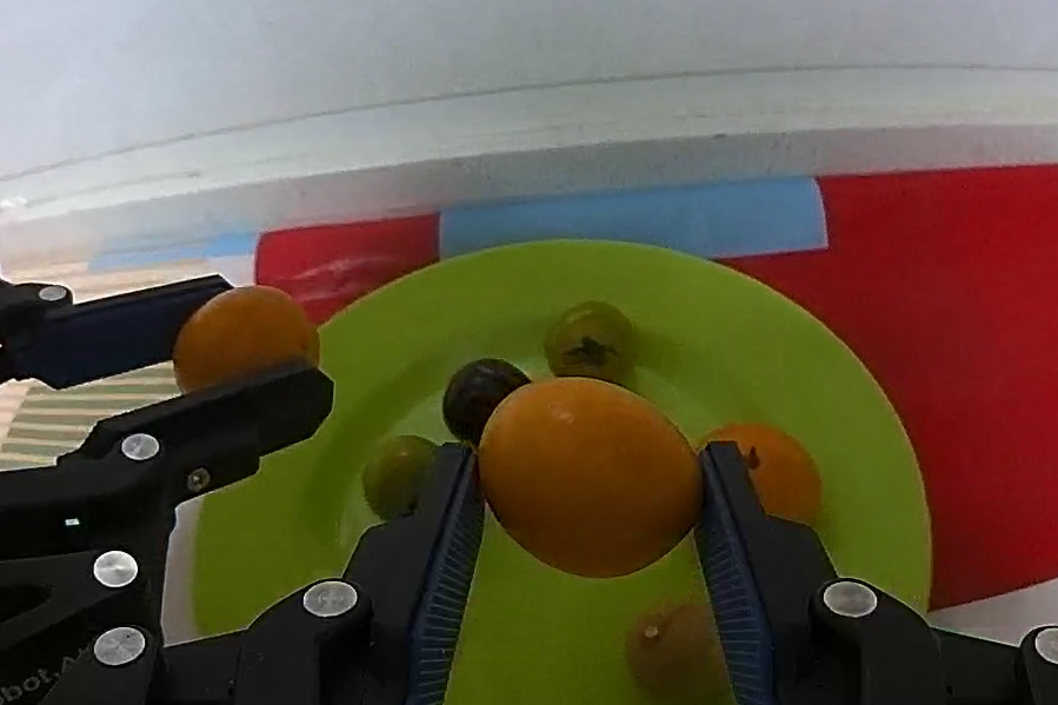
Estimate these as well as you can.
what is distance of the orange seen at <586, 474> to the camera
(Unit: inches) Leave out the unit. 4.2
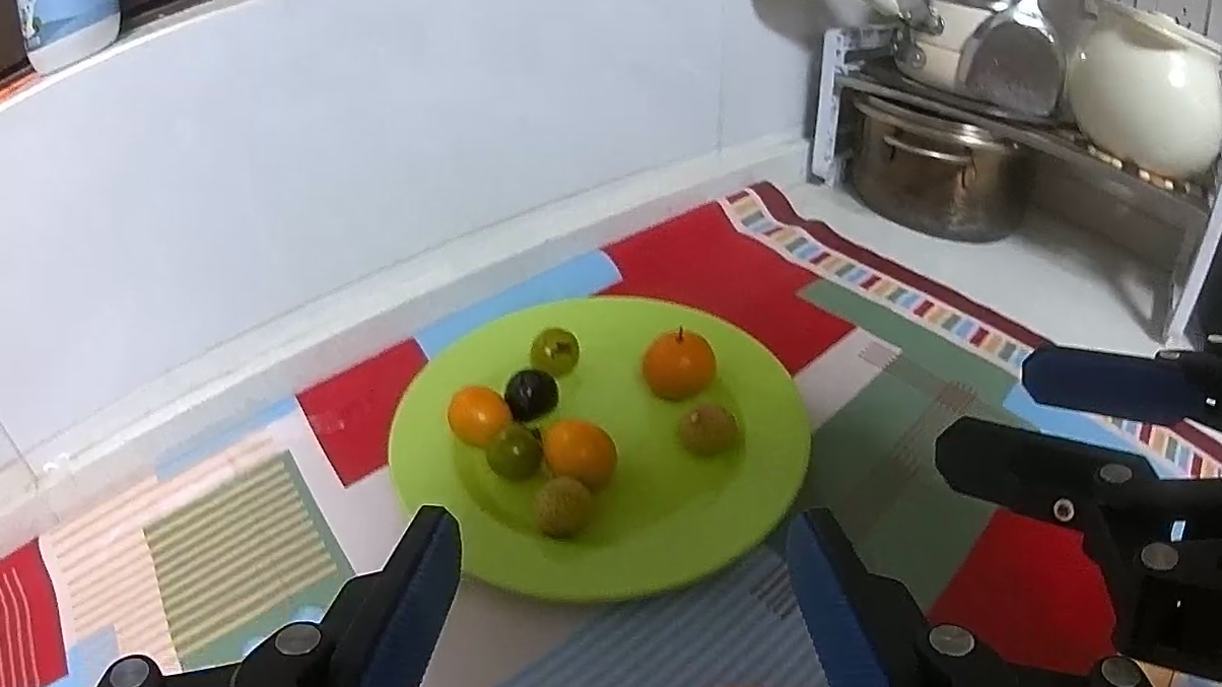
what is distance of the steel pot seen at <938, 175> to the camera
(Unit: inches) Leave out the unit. 19.3
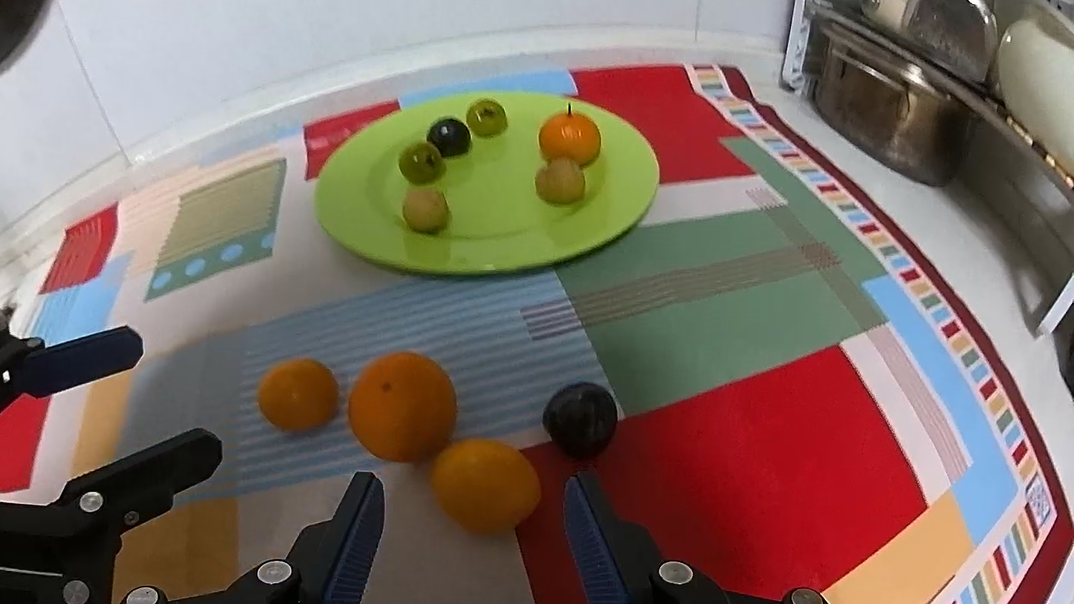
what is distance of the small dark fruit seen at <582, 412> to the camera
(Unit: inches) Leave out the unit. 6.4
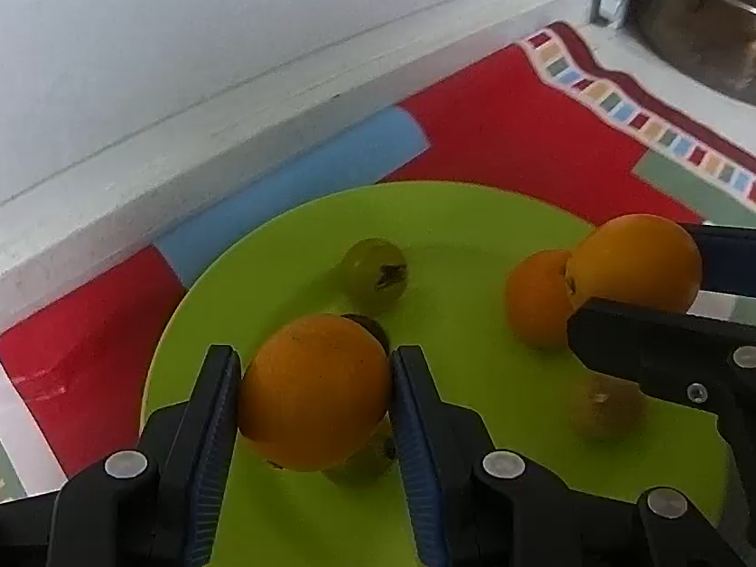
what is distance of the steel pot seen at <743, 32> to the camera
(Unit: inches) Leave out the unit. 12.9
